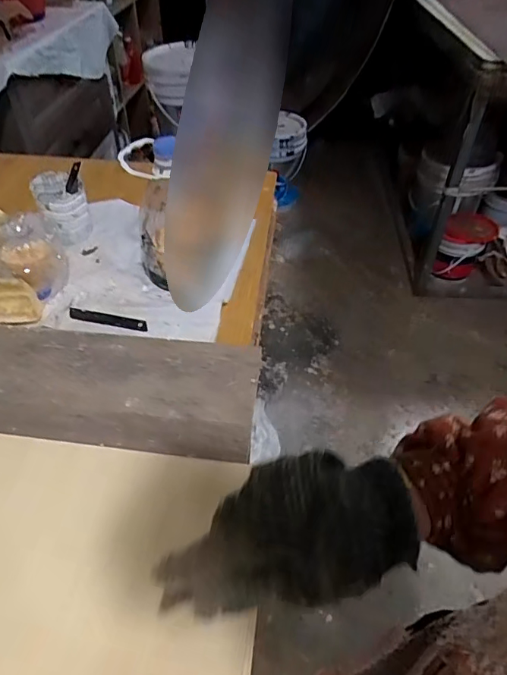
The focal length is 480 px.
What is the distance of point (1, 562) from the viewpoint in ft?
1.087

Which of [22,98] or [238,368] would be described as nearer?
[238,368]

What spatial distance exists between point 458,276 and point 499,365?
44.0 centimetres

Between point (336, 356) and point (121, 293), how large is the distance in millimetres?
1149

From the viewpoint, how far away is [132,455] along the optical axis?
38.0cm

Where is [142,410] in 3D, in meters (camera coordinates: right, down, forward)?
(-0.105, 0.069, 0.449)

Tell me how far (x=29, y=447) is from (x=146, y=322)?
20.5 centimetres

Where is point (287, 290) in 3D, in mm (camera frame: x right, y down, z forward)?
(129, -181, 1811)

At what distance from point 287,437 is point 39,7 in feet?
4.374

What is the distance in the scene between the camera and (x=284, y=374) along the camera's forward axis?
156.5cm

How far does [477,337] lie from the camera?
1685mm

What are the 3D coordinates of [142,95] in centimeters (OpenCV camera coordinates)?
(-53.8, -117.4, 230.4)

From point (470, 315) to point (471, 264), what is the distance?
0.207 meters

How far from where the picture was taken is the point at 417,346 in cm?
170.8

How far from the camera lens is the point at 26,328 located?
525 mm

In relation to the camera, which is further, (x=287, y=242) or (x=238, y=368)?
(x=287, y=242)

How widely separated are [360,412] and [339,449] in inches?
6.52

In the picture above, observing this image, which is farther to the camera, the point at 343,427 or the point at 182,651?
the point at 343,427

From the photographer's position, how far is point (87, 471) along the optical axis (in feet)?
1.215

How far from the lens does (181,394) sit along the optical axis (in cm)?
46.3

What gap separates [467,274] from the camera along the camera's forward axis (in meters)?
1.821

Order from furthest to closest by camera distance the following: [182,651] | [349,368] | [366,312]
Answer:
1. [366,312]
2. [349,368]
3. [182,651]

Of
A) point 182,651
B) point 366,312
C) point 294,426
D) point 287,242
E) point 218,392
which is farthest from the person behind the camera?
point 287,242
